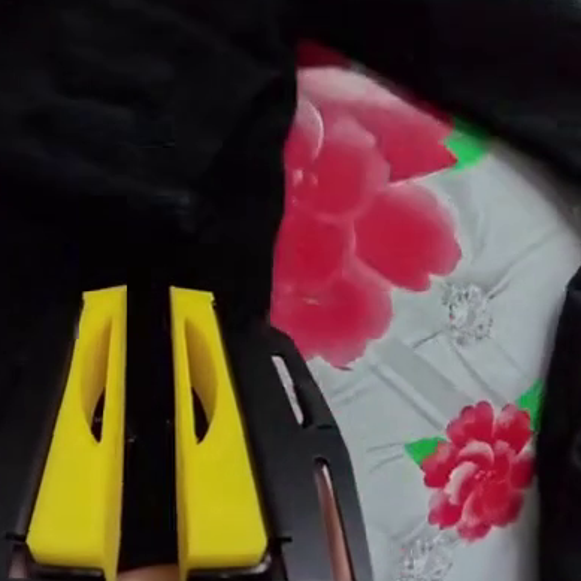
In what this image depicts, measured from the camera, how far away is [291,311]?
245 millimetres

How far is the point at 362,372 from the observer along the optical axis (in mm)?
247

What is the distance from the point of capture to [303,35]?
0.265 metres

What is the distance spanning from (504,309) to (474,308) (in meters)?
0.024

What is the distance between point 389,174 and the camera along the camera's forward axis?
0.871 feet

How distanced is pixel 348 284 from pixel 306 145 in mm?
88

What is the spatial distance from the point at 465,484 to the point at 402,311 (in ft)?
0.381

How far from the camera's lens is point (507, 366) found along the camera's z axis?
26.2 centimetres

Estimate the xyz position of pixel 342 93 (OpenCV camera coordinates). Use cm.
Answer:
(4.1, -12.8, 27.0)

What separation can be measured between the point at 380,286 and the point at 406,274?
0.062 ft

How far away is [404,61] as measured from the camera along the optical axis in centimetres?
26.5

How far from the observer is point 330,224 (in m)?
0.255

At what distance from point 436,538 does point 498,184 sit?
0.226 metres

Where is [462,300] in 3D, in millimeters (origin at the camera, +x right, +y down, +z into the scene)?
(108, 6, 262)

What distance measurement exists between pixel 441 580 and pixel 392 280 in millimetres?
194

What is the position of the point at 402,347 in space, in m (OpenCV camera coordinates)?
(0.067, 0.032, 0.252)

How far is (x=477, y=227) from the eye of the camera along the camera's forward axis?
0.270m

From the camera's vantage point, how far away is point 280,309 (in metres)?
0.245
